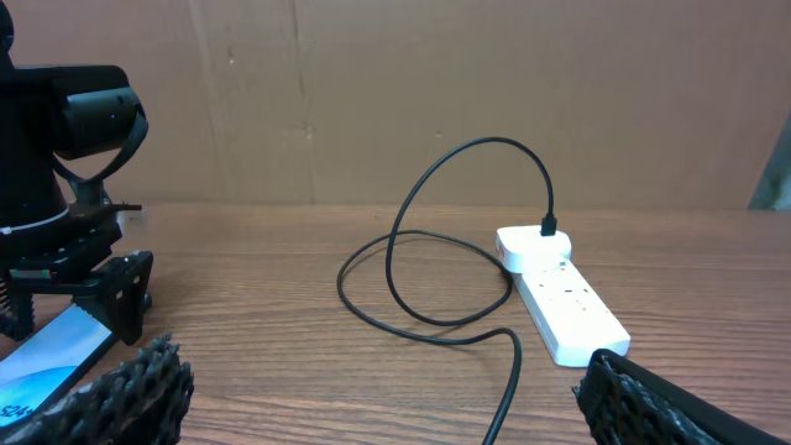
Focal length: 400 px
What lateral offset do the fingertips have to make up to be aligned with the white power strip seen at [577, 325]?
right: 158 mm
How much farther forward along the approach axis is the white power strip than the fingertips?
204 mm
